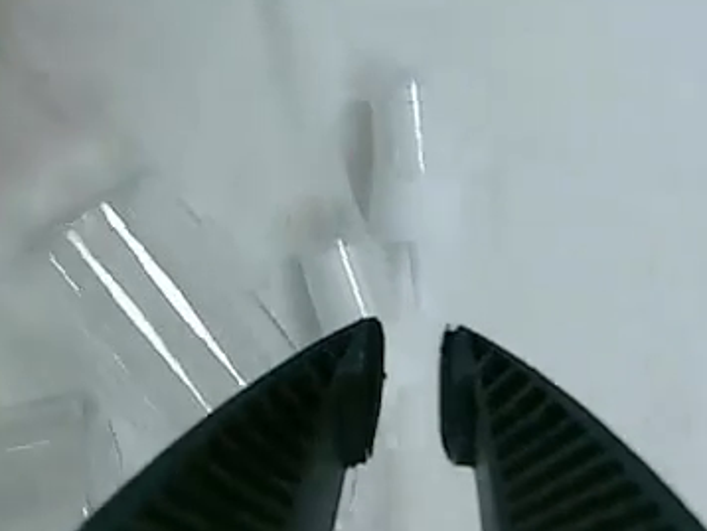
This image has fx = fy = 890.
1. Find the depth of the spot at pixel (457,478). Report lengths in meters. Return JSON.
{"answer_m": 0.253}
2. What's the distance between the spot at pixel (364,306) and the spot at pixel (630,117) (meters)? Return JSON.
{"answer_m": 0.098}
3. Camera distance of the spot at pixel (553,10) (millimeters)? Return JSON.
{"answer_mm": 257}
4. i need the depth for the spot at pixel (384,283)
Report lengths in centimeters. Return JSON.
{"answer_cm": 24.7}
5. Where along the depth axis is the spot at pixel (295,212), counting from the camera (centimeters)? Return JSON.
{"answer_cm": 24.9}
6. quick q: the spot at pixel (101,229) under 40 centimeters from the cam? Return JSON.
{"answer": true}
